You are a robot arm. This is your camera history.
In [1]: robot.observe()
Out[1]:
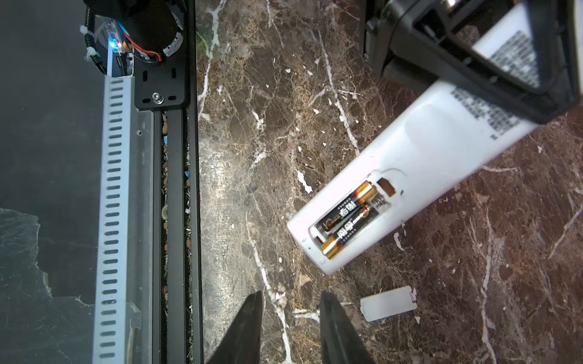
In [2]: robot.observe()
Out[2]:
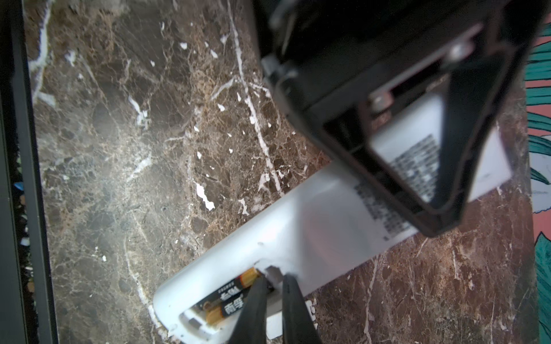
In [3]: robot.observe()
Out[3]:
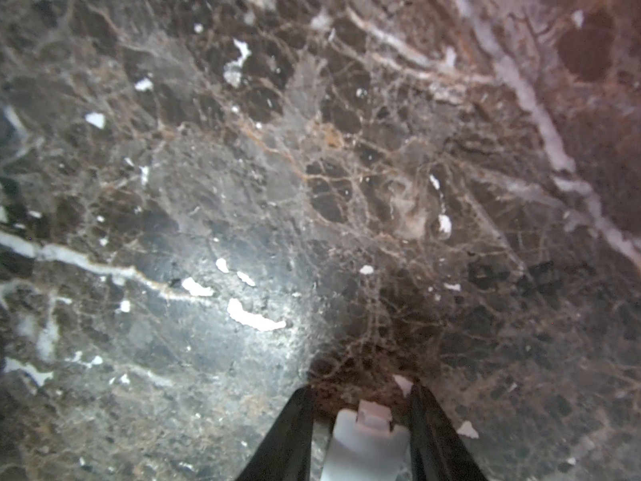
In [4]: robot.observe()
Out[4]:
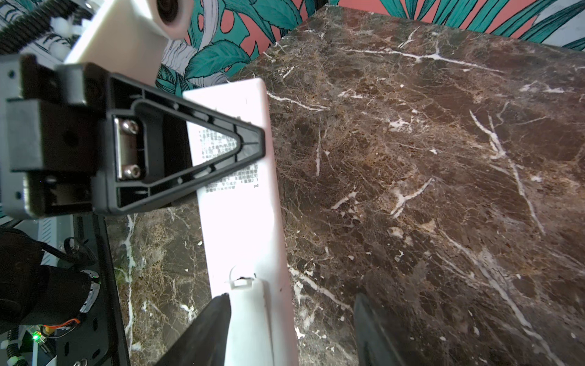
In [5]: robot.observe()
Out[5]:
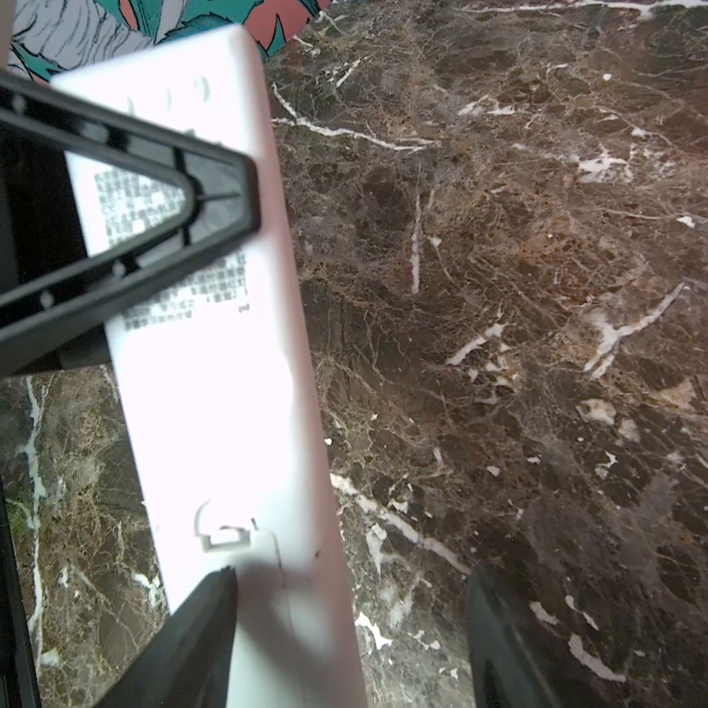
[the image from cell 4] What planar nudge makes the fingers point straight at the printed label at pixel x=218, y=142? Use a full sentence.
You point straight at the printed label at pixel x=218, y=142 after moving 0.037 m to the left and 0.058 m up.

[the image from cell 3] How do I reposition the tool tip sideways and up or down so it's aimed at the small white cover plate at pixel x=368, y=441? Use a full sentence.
The end effector points straight at the small white cover plate at pixel x=368, y=441 after shifting 0.004 m to the right and 0.008 m down.

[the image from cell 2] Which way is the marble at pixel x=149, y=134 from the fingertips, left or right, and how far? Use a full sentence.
The left/right gap between the gripper fingers and the marble at pixel x=149, y=134 measures 0.123 m to the left.

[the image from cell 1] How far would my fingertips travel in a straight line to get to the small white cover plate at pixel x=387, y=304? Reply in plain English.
Straight-line range from the fingertips to the small white cover plate at pixel x=387, y=304: 0.199 m.

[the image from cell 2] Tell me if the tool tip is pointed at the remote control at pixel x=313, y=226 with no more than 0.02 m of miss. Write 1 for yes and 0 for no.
0

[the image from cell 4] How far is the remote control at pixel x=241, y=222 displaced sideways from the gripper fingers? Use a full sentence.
I need to move sideways to line up with the remote control at pixel x=241, y=222, and the move is 0.025 m to the left.

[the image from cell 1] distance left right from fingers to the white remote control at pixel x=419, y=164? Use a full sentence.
Centering the tool tip on the white remote control at pixel x=419, y=164 calls for a sideways translation of 0.075 m to the right.

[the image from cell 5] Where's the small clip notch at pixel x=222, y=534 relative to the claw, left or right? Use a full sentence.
In the photo, the small clip notch at pixel x=222, y=534 is found to the left of the gripper.

